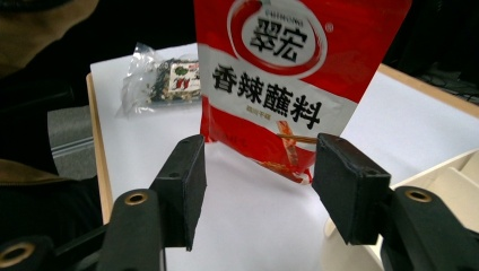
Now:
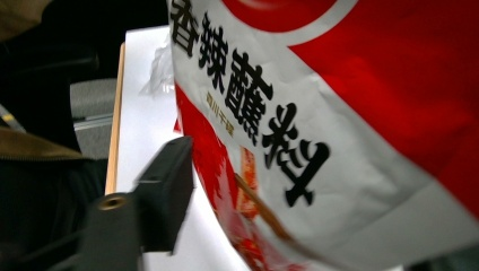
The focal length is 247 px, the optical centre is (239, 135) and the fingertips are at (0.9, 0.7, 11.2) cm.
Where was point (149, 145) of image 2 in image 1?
[131, 156]
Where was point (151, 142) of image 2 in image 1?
[133, 154]
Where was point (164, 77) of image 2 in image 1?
[135, 101]
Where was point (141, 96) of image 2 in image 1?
[117, 119]
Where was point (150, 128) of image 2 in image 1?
[129, 143]
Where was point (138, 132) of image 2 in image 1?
[119, 148]
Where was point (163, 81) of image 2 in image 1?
[134, 105]
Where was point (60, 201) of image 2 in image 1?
[59, 216]
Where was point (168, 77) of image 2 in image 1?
[139, 100]
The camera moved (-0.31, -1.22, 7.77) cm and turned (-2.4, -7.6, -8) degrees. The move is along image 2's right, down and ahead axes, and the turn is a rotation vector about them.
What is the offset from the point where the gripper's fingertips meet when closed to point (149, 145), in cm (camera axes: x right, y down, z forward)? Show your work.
Match in image 1: (131, 156)
Lens distortion: small
Corrected for the turn = (131, 156) rotated by (2.4, 7.6, 8) degrees = (167, 133)
Shift in x = 167 - 149 = 18 px
Pixels from centre = 167 - 239 = -72 px
Depth = (focal length · move right - pixels from centre · move ahead) / shift = (247 · (-0.31) - (-72) · 7.77) / 18 = (-76.57 - (-559.44)) / 18 = 482.87 / 18 = 26.8 cm
Right of the camera = (x - centre x) · depth / focal length = (149 - 239) · 26.8 / 247 = -9.8 cm
Down from the camera = (y - centre y) · depth / focal length = (145 - 135) · 26.8 / 247 = 1.1 cm
Offset = (right, down, depth) - fingertips = (-9.8, 1.1, 26.8) - (0.9, 0.7, 11.2) = (-10.7, 0.4, 15.6) cm
Would closing now pinch that exact spot? no
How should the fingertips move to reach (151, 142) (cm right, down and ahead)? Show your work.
Match in image 1: (133, 154)
Lens distortion: small
Corrected for the turn = (133, 154) rotated by (2.4, 7.6, 8) degrees = (169, 131)
Shift in x = 169 - 151 = 18 px
Pixels from centre = 169 - 239 = -70 px
Depth = (focal length · move right - pixels from centre · move ahead) / shift = (247 · (-0.31) - (-70) · 7.77) / 18 = (-76.57 - (-543.9)) / 18 = 467.33 / 18 = 26.0 cm
Right of the camera = (x - centre x) · depth / focal length = (151 - 239) · 26.0 / 247 = -9.3 cm
Down from the camera = (y - centre y) · depth / focal length = (142 - 135) · 26.0 / 247 = 0.7 cm
Offset = (right, down, depth) - fingertips = (-9.3, 0.7, 26.0) - (0.9, 0.7, 11.2) = (-10.2, 0.0, 14.8) cm
Would closing now pinch that exact spot? no
